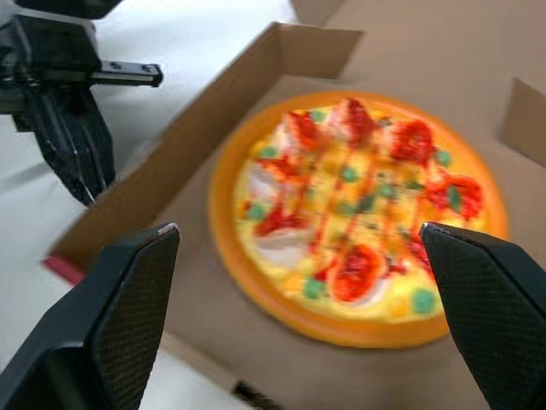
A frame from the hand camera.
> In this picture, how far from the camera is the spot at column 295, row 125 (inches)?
8.6 inches
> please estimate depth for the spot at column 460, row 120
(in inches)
9.8 inches
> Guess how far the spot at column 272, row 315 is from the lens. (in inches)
6.7 inches
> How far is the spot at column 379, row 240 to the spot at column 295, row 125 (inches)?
3.4 inches
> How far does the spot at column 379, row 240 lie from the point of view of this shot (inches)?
7.4 inches
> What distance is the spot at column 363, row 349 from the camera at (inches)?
6.8 inches
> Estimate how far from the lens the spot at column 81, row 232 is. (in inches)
6.9 inches
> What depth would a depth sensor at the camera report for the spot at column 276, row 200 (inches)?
7.8 inches
